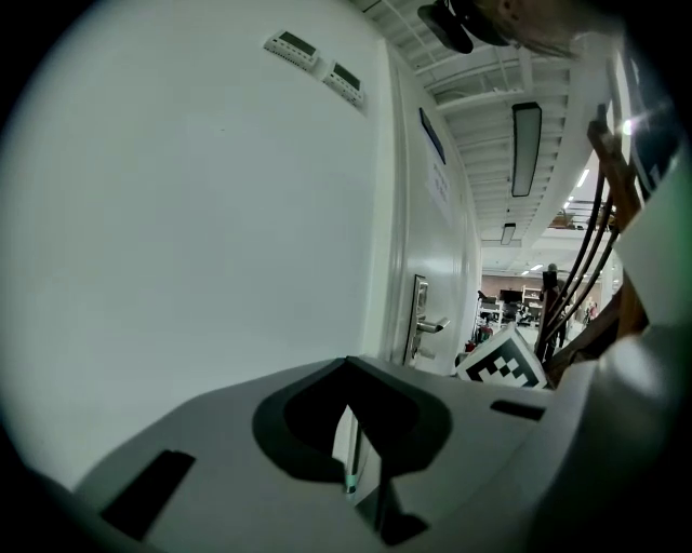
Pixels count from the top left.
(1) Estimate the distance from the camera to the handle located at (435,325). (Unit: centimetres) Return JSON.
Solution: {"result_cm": 37.2}
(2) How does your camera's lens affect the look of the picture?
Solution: Strong fisheye distortion with dark corners.
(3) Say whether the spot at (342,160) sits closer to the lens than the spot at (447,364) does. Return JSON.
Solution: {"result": true}
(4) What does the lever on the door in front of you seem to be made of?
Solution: It seems to be made of shiny, silver-coloured metal.
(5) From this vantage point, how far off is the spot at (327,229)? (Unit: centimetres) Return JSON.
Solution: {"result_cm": 20.3}
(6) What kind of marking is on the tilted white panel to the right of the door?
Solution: It has a black-and-white pattern of blocky squares, like a fiducial marker.
